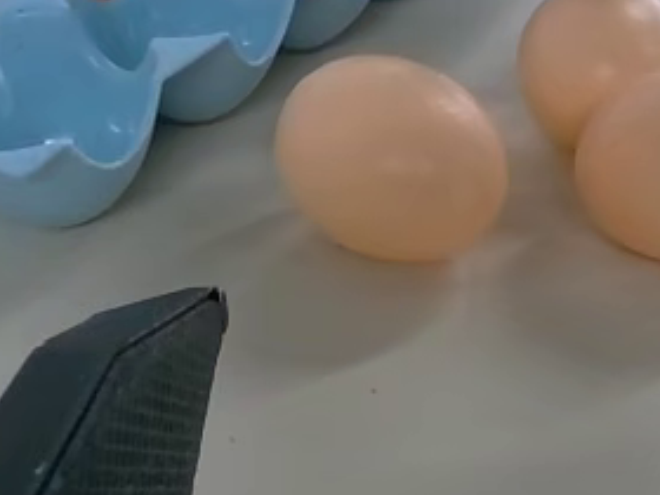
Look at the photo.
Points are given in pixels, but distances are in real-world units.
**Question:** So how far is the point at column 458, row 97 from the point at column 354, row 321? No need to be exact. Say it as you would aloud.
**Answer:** Forty-nine millimetres

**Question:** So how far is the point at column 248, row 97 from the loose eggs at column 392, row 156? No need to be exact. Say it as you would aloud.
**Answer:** Eighty-seven millimetres

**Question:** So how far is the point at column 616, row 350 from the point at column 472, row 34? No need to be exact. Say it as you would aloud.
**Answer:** One hundred thirty-six millimetres

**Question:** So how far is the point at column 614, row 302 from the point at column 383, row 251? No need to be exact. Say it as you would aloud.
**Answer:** Forty-eight millimetres

